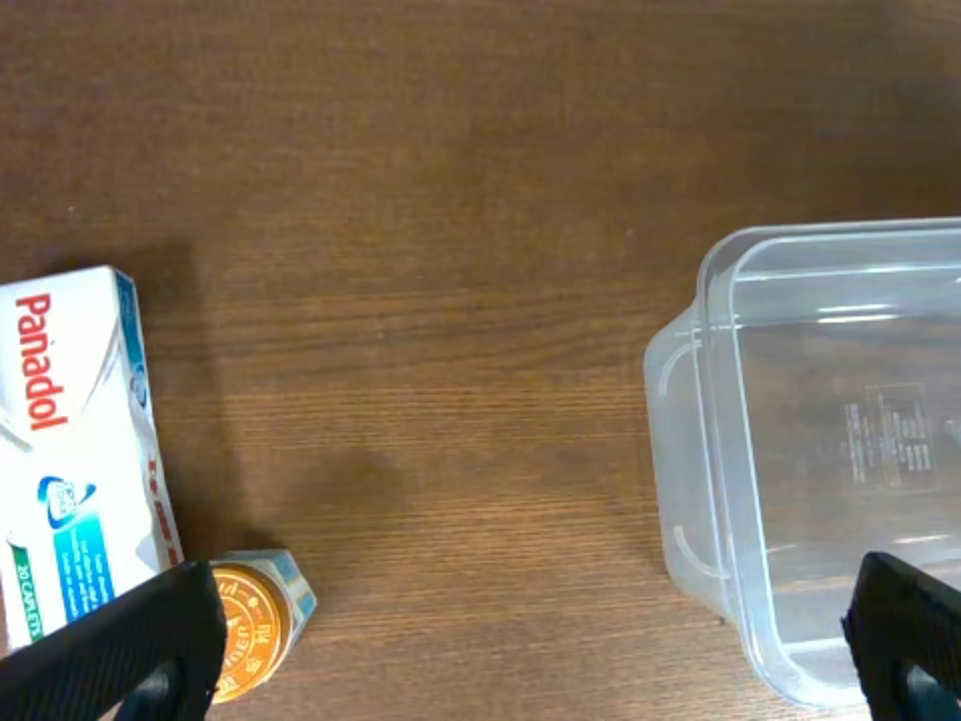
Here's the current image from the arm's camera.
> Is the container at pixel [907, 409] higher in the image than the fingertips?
Yes
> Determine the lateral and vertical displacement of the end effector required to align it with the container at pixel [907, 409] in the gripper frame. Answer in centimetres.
16.7 centimetres right and 7.7 centimetres down
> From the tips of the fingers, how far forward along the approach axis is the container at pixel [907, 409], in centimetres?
Approximately 18.6 centimetres
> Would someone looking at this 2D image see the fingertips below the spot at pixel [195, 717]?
No
